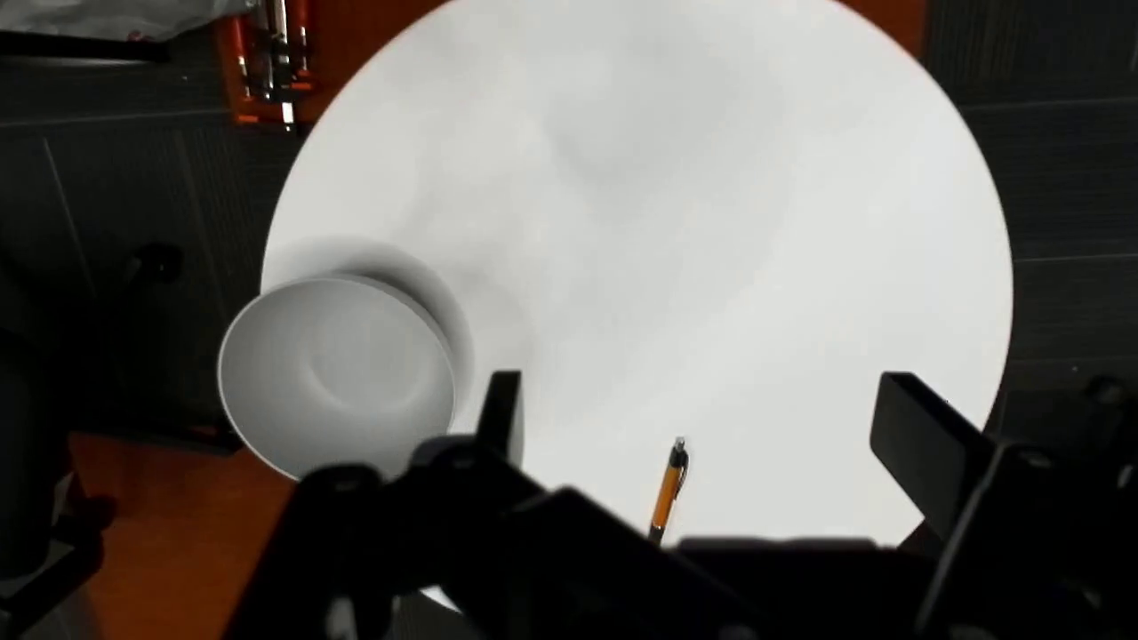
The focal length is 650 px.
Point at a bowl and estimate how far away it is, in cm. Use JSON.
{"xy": [348, 372], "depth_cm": 53.3}
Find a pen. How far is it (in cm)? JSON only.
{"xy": [669, 490], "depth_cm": 57.6}
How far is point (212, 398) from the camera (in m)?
1.382
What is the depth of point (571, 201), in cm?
49.2
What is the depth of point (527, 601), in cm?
9.8
